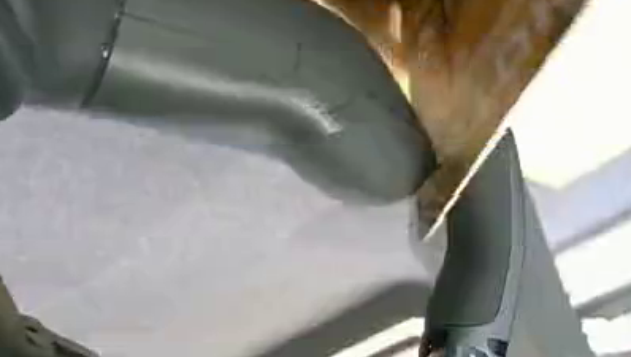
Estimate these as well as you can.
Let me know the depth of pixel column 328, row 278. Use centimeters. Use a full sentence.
The z-distance from the camera to pixel column 328, row 278 is 277.6 cm.
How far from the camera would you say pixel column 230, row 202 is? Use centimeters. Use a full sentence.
The range from the camera to pixel column 230, row 202 is 209.1 cm.
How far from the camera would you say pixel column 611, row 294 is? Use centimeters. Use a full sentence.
Seen from the camera, pixel column 611, row 294 lies at a depth of 288.4 cm.
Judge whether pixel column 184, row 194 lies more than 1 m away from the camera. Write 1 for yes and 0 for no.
1
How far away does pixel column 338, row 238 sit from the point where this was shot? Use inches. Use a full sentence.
Looking through the camera, pixel column 338, row 238 is about 96.4 in away.
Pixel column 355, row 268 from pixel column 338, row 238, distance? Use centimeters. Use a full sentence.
The direct distance between pixel column 355, row 268 and pixel column 338, row 238 works out to 33.7 cm.
